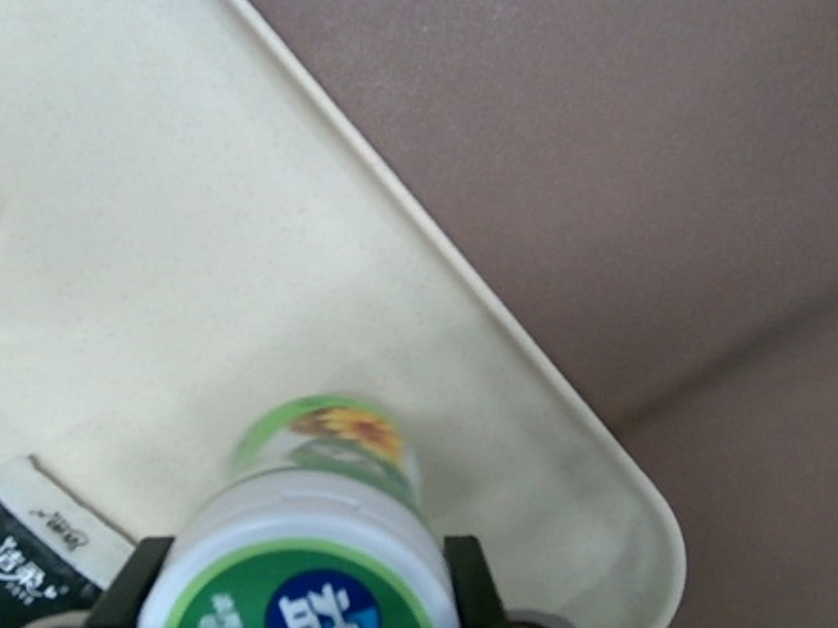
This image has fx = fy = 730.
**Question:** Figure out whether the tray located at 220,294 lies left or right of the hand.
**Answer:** left

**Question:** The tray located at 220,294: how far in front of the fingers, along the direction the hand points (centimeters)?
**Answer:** 5.7

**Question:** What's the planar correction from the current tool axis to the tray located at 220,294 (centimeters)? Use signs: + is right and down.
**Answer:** [-3.0, -5.2]

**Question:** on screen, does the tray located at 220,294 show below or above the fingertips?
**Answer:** above

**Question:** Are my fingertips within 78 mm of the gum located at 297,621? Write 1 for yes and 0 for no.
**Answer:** 1

